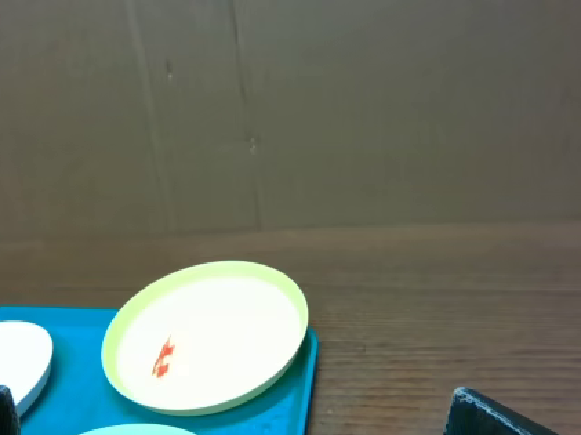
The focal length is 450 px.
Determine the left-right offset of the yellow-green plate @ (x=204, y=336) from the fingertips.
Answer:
For the yellow-green plate @ (x=204, y=336): 2.4 cm left.
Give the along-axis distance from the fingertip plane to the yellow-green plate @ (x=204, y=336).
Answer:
Roughly 27.3 cm.
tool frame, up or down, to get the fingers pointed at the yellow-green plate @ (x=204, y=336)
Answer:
It's down in the gripper's frame.
